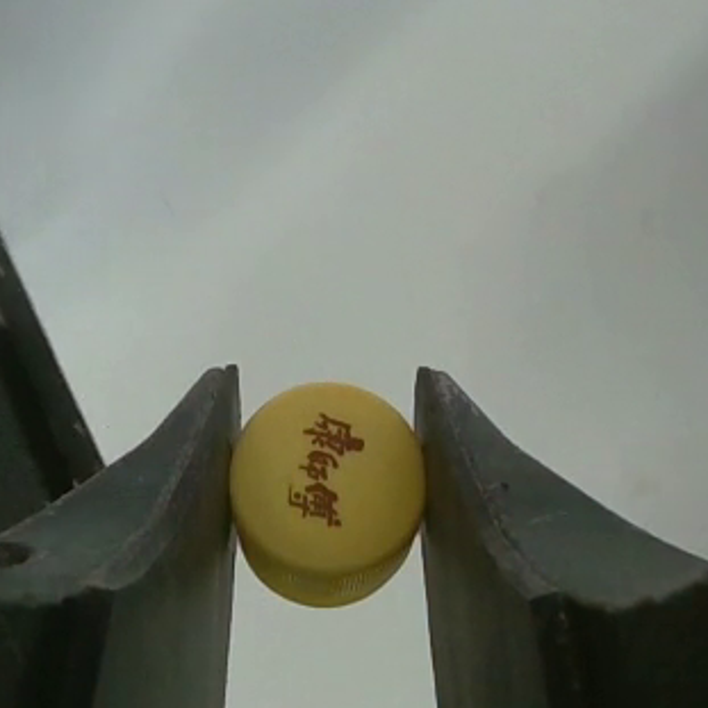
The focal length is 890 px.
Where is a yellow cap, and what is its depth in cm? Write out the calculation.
Position in the image: (324, 463)
Edge pixels: (327, 383), (327, 606)
Span in pixels = 606 - 383 = 223 px
Physical span ≈ 3.1 cm
Distance from the camera = focal length * physical span / span in pixels = 890 * 3.1 / 223 = 12.4 cm
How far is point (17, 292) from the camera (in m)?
0.473
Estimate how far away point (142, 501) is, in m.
0.090
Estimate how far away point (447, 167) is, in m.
0.357
